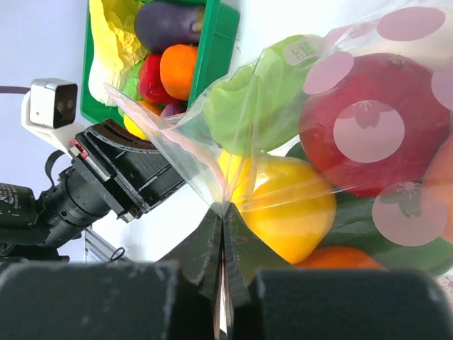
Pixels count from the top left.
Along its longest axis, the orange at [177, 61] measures sixty-six millimetres.
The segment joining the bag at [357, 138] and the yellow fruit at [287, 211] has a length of fifty-eight millimetres.
